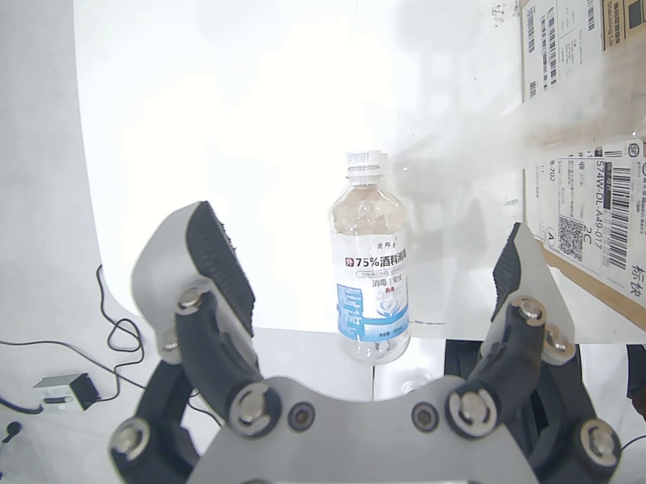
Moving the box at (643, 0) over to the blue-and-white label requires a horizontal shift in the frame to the left.
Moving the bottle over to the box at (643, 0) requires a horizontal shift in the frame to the right.
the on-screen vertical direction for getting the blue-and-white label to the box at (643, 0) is up
